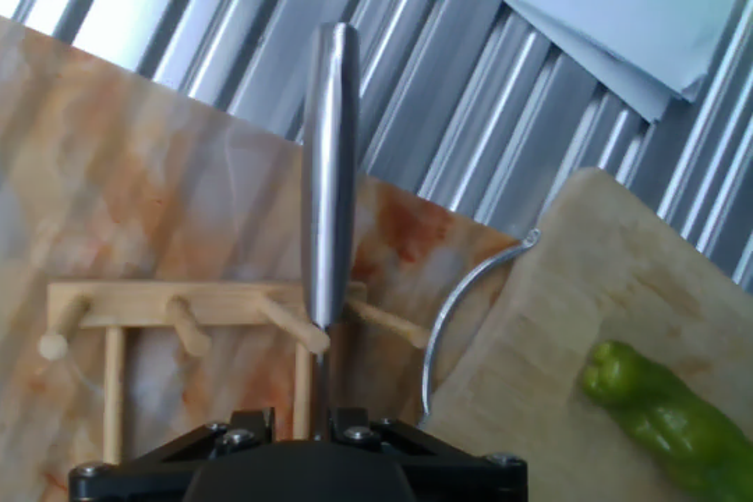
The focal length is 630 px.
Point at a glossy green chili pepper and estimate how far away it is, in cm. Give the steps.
Pixel: (699, 445)
Edges: (650, 451), (697, 397)
Size in pixels = sqrt((697 - 650)**2 + (451 - 397)**2) = 72 px
Real size ~ 4.2 cm
Distance = focal length * real size / size in pixels = 630 * 4.2 / 72 = 36.8 cm
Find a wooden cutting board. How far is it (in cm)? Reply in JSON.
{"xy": [611, 280], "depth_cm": 37.3}
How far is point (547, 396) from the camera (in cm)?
36.7
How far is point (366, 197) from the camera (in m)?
0.344
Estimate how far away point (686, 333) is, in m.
0.392
